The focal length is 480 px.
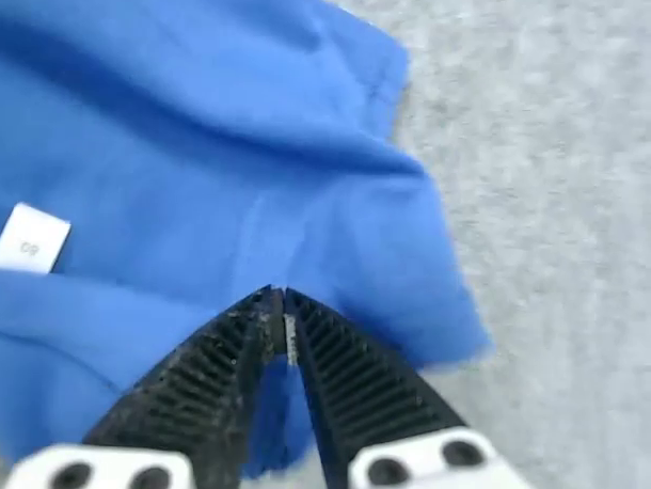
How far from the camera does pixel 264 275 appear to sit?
15.7 cm

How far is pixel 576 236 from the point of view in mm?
196

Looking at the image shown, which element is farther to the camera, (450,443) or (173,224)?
(173,224)

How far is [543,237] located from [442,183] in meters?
0.049

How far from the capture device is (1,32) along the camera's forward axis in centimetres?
13.3

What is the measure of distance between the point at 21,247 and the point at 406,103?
0.431 feet

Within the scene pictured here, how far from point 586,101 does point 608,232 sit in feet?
0.174

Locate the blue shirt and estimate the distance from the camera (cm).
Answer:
(172,167), 15.0 cm

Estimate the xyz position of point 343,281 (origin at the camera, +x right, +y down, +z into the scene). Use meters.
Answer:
(0.006, 0.012, 0.159)

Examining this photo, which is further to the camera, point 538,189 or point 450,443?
point 538,189

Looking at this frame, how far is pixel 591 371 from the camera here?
20.9cm

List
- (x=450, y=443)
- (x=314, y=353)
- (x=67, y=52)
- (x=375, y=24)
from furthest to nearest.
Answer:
(x=375, y=24)
(x=67, y=52)
(x=314, y=353)
(x=450, y=443)

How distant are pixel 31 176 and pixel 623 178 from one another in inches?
8.41

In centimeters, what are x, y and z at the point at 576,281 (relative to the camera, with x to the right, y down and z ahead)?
(10.2, 1.5, 20.0)

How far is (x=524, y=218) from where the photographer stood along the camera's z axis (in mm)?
189

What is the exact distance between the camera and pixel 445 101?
175 millimetres

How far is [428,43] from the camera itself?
0.557ft

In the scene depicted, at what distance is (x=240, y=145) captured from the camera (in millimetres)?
151
